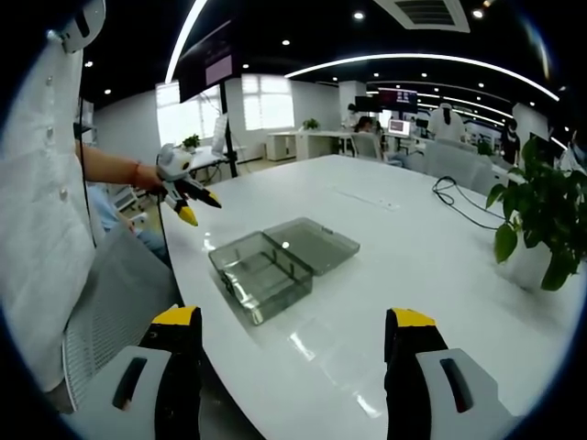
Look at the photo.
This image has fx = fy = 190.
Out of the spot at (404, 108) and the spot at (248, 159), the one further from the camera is the spot at (248, 159).
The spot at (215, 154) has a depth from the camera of 1.02 m.
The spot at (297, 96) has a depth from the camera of 5.12 m.
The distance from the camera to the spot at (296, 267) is 0.31 m.
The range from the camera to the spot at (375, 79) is 4.34 m.
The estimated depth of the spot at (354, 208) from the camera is 0.55 m.
